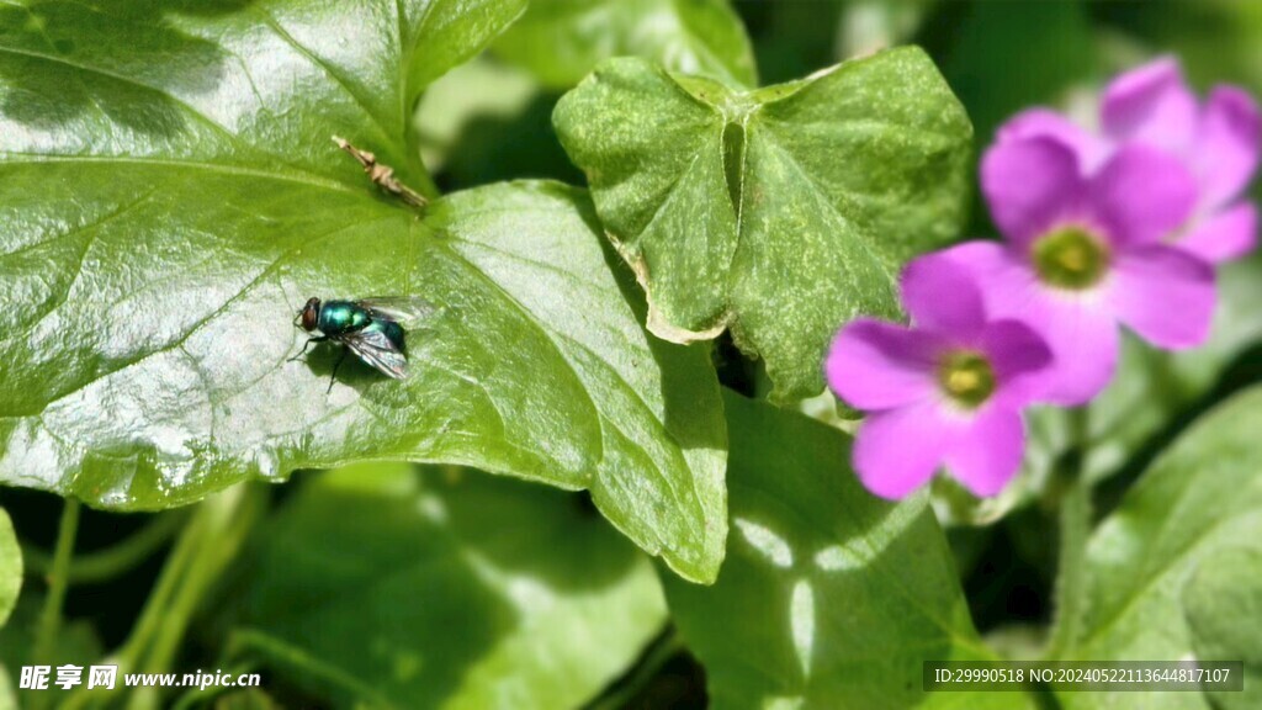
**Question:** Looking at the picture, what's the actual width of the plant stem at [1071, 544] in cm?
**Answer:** 0.2 centimeters

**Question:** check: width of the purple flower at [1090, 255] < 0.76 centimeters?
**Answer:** nope

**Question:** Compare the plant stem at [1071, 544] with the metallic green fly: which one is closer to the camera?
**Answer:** the metallic green fly

